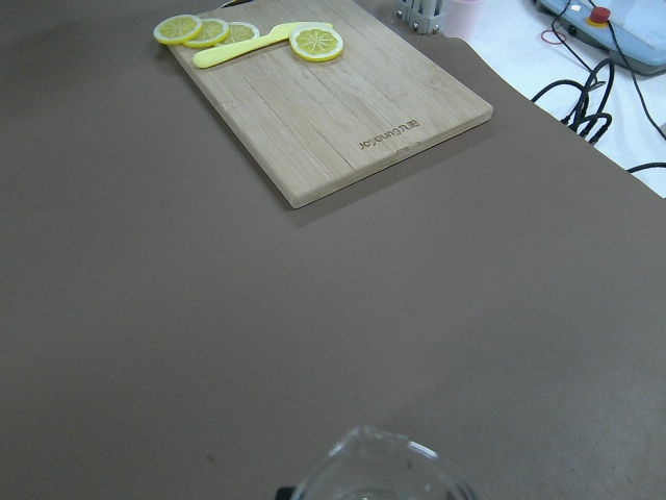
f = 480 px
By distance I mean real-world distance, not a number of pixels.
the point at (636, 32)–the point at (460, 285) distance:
65.4 centimetres
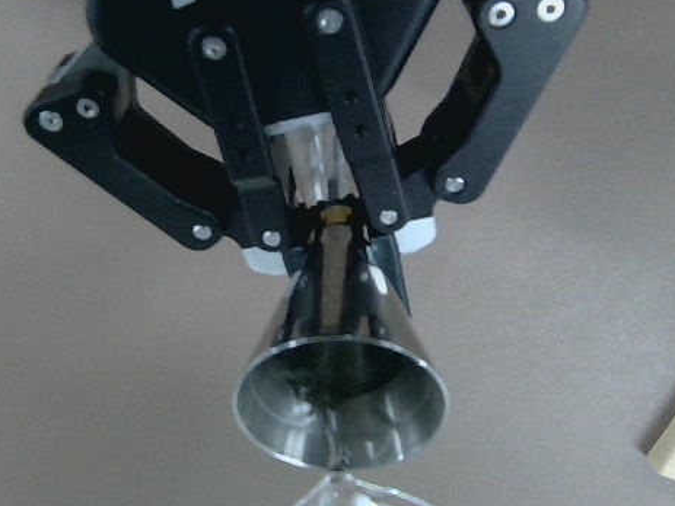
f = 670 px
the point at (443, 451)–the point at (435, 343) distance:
7.8 centimetres
